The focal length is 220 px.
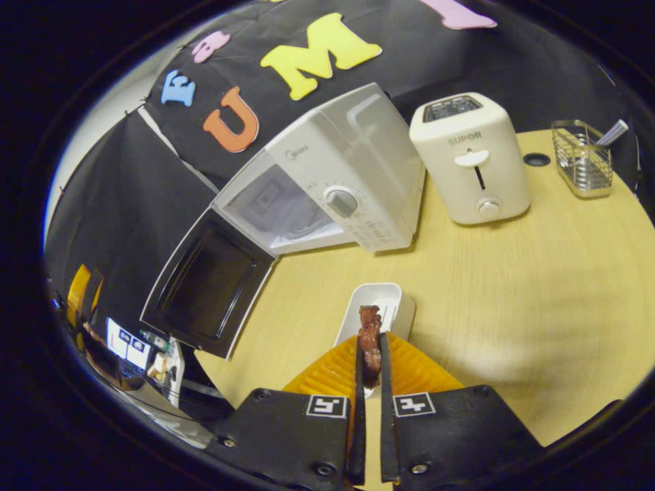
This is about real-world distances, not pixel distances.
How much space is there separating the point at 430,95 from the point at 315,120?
17.48 inches

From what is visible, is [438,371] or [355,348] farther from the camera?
[355,348]

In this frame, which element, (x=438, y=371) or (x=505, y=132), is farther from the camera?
(x=505, y=132)

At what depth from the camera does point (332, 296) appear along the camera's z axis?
14.01 inches

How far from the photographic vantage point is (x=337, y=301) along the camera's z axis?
1.120ft

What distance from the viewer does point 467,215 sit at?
238 mm

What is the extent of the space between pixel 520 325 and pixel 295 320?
0.359 m

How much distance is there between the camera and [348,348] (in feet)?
0.387

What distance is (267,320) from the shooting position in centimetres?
45.2

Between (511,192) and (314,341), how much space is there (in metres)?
0.366

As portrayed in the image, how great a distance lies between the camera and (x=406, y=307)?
204 mm

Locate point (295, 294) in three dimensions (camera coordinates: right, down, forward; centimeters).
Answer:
(-6.8, 11.4, 44.0)

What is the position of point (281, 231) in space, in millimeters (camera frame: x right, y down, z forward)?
(-126, -43, 583)

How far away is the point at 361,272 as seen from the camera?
13.62 inches

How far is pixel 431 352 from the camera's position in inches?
7.23

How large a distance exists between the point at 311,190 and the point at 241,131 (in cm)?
68.9

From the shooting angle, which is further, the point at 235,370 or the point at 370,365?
the point at 235,370
